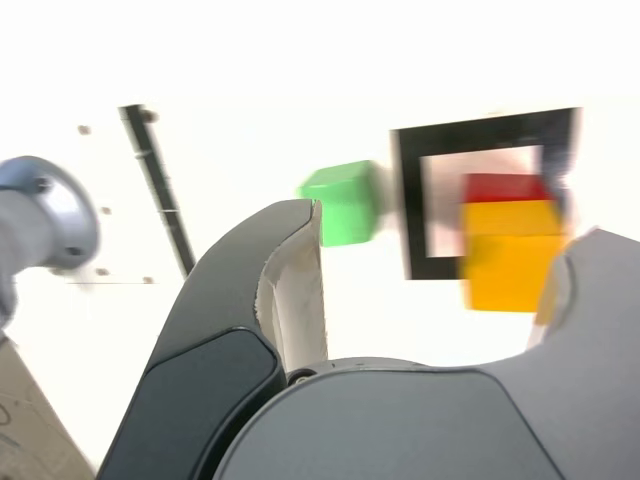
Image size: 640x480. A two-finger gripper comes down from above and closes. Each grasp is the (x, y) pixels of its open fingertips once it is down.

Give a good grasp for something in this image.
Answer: [[437, 262], [581, 224]]

